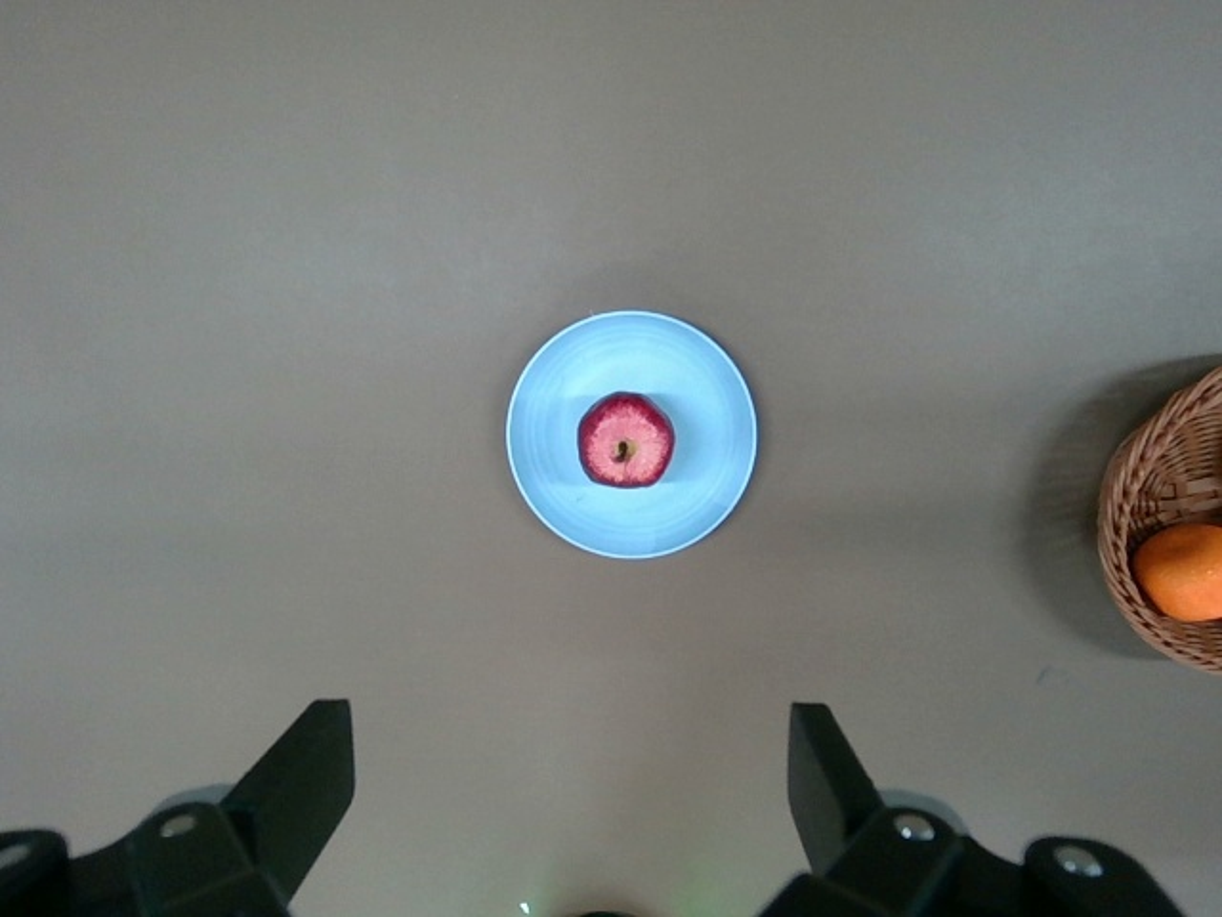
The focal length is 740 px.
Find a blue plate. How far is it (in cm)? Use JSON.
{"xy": [652, 354], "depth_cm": 59.6}
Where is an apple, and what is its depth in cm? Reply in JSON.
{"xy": [625, 434], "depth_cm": 52.9}
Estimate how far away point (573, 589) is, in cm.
64.5
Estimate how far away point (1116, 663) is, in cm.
62.2
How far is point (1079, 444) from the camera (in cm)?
58.9
